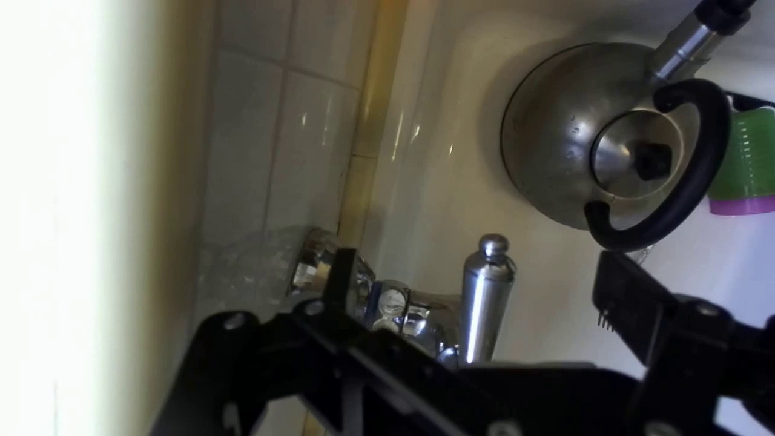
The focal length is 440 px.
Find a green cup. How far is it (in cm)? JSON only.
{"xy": [748, 158], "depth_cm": 44.1}
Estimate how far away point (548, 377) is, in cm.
9.3
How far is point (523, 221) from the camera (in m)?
0.533
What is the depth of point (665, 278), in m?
0.534
